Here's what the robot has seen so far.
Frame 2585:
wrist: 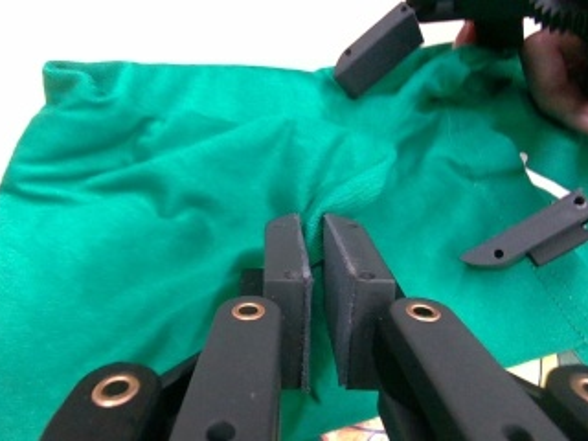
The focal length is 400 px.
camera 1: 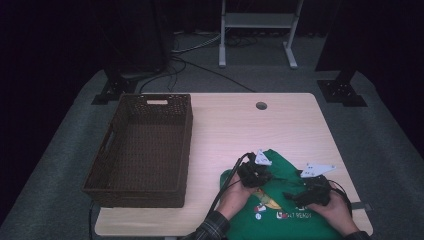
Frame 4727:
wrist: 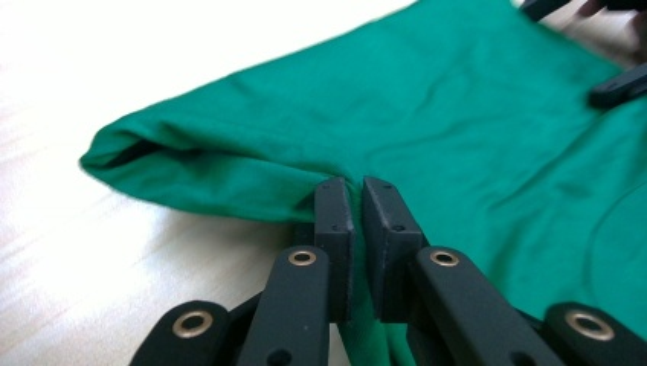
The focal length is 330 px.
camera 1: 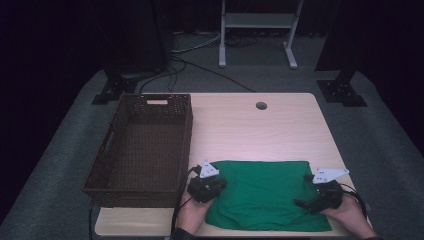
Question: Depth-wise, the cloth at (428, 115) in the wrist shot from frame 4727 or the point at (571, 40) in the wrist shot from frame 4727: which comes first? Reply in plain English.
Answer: Looks like the cloth at (428, 115) in the wrist shot from frame 4727.

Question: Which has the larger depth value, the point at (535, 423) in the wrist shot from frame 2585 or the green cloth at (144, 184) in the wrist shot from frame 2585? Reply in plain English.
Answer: the green cloth at (144, 184) in the wrist shot from frame 2585

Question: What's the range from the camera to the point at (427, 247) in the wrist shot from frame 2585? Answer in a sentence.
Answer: It's 12.8 cm away.

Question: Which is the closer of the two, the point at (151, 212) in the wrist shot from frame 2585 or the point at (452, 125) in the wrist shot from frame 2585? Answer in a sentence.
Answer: The point at (151, 212) in the wrist shot from frame 2585 is in front.

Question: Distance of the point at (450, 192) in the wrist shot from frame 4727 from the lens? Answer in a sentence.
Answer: It's 17.0 cm away.

